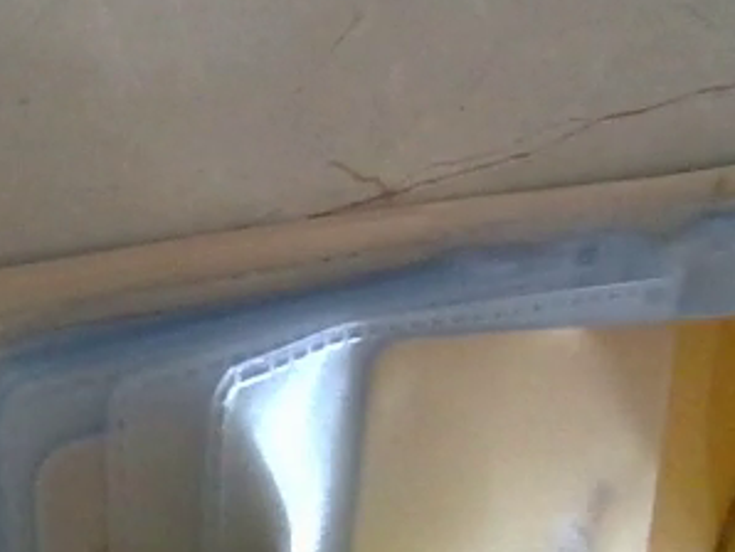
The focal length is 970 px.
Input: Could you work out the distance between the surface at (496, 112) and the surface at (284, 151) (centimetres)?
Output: About 2.5 centimetres.
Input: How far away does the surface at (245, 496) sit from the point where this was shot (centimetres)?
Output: About 9.2 centimetres.
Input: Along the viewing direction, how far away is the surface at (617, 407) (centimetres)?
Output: About 11.5 centimetres.
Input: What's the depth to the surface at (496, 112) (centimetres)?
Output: About 9.8 centimetres.
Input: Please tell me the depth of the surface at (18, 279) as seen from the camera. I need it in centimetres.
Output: About 7.4 centimetres.
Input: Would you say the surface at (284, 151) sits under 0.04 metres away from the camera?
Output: No.
